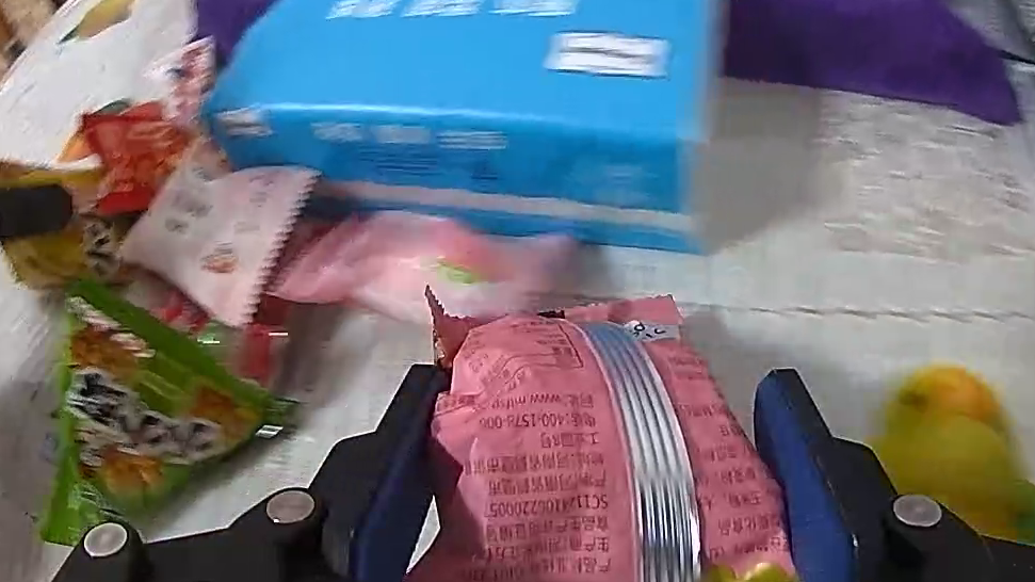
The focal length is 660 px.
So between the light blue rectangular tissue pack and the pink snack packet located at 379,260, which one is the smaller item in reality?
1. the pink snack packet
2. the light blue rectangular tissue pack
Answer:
1.
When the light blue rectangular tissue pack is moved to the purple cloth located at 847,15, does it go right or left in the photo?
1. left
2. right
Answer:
2.
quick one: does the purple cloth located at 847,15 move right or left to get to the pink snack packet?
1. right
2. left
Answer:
2.
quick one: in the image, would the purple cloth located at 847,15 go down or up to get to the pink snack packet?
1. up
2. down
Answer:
2.
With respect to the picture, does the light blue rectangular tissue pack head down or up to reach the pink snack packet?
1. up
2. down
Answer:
2.
